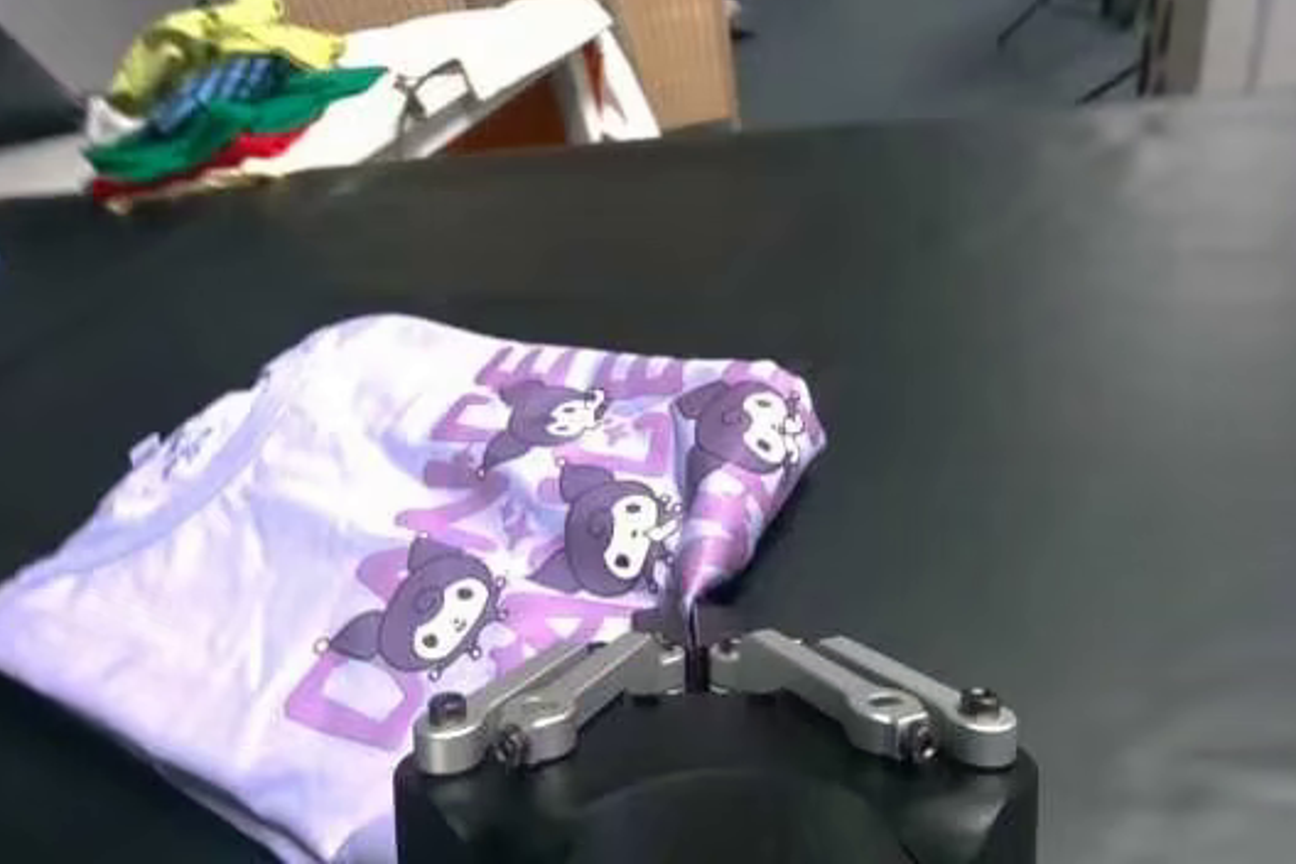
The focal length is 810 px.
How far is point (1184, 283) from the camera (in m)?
0.30
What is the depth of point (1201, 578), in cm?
21.1
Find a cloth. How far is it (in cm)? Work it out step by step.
Position in the image: (148, 155)
Opposite edges: (99, 174), (382, 68)
Apparent size = √((382 − 99)² + (174 − 68)²) = 302 px
True size ≈ 32.4 cm
Distance = focal length × true size ÷ apparent size = 810 × 32.4 ÷ 302 = 86.9 cm
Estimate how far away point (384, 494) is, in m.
0.28
